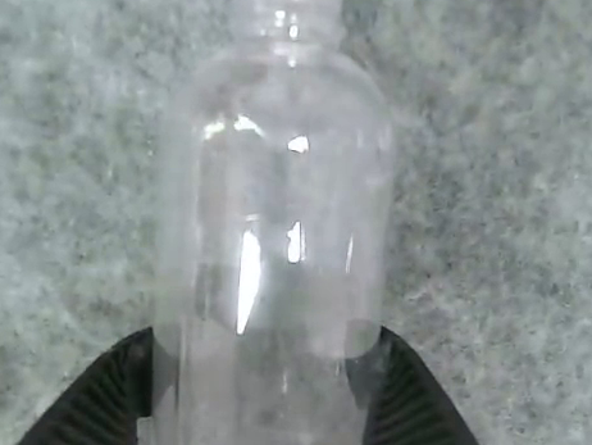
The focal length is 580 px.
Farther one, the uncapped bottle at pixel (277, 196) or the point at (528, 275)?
The point at (528, 275) is deeper.
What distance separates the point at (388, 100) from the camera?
Around 0.123 metres.
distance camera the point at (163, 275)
0.116 metres from the camera.
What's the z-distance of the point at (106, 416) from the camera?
0.096 metres from the camera.
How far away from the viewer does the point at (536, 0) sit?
I'd say 0.125 metres.
